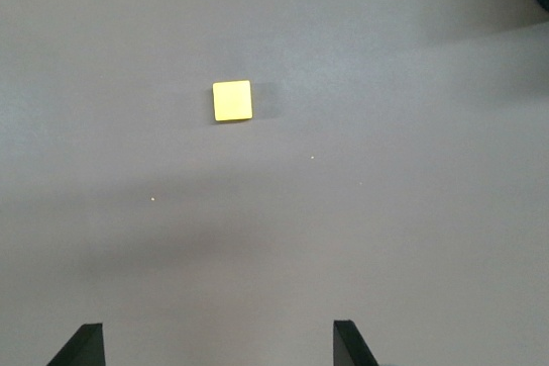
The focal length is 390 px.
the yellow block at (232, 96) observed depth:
52.3 centimeters
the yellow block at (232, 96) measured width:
4.9 centimeters
